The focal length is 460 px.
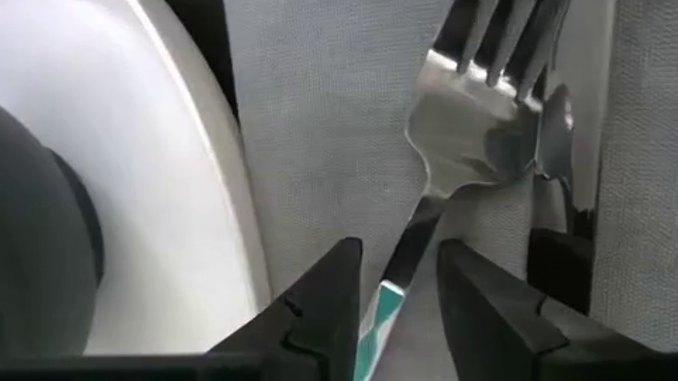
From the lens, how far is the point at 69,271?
0.477 ft

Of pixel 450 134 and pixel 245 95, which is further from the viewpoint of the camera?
pixel 245 95

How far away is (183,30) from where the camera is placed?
12.4 centimetres

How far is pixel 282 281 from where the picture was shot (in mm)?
128

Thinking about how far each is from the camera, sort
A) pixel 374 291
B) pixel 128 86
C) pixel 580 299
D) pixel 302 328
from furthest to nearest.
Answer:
pixel 128 86
pixel 374 291
pixel 580 299
pixel 302 328

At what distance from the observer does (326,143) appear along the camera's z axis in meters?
0.12

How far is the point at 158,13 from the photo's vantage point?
11.8 centimetres

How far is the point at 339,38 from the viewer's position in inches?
4.16

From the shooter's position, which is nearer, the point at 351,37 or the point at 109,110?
the point at 351,37

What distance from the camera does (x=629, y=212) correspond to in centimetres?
8.2

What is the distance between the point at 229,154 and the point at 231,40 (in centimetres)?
2.9

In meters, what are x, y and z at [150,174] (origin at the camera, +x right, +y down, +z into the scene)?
(-0.058, -0.005, 0.146)

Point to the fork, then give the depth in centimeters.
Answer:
[475, 130], 9.7 centimeters

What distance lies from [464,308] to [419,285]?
24mm

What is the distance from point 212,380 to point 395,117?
0.08 metres

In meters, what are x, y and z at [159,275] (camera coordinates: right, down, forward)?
(-0.060, 0.028, 0.157)

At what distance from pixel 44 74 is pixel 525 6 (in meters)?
0.16

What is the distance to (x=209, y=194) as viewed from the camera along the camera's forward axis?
0.13 m
